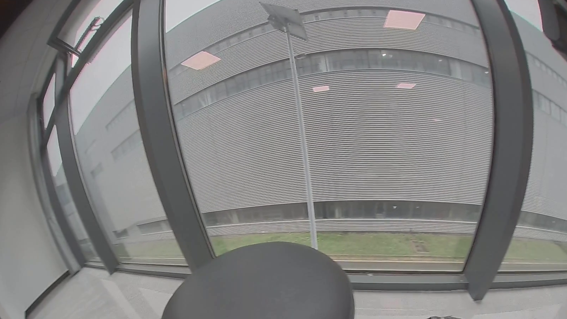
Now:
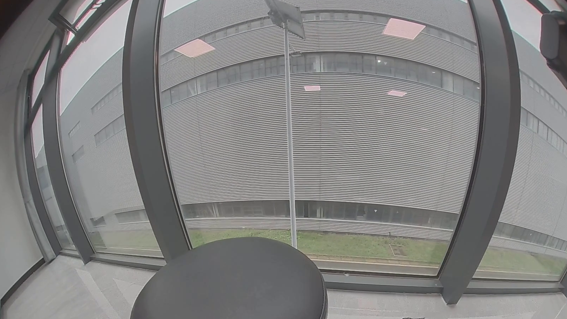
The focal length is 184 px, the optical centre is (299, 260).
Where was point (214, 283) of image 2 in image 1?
[239, 289]
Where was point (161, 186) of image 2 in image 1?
[181, 196]
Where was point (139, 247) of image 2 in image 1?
[163, 256]
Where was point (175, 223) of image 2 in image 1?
[197, 232]
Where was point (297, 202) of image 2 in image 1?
[315, 203]
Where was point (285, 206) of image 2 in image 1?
[304, 208]
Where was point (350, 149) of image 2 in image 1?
[365, 147]
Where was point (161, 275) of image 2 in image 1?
[187, 284]
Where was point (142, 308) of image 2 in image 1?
[171, 316]
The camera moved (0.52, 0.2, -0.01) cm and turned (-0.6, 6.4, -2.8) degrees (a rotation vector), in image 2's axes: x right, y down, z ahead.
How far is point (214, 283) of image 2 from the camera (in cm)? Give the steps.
Same point in image 1: (239, 289)
Lens distortion: small
With the camera's turn undone = (239, 289) rotated by (0.6, -6.4, 2.8) degrees = (214, 285)
Disparity in y = 285 − 283 = 2 px, too small to triangulate
Depth by eye ≈ 25.6 cm
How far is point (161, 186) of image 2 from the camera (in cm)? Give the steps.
Same point in image 1: (181, 196)
Lens distortion: too large to triangulate
Depth by eye ≈ 73.3 cm
